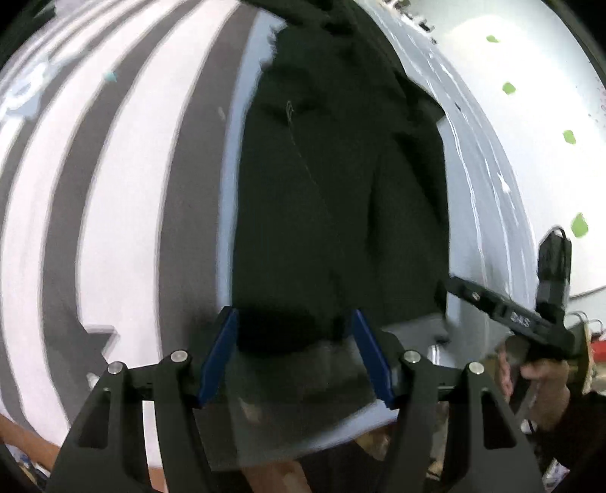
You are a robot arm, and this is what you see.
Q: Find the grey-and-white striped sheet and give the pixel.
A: column 114, row 190
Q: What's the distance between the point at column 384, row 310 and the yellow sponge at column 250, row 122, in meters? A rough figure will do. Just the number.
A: not in frame
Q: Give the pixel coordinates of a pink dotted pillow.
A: no pink dotted pillow visible
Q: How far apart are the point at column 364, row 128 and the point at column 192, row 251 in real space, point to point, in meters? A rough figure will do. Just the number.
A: 0.21
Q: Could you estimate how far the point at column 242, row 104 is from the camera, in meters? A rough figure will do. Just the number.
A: 0.19
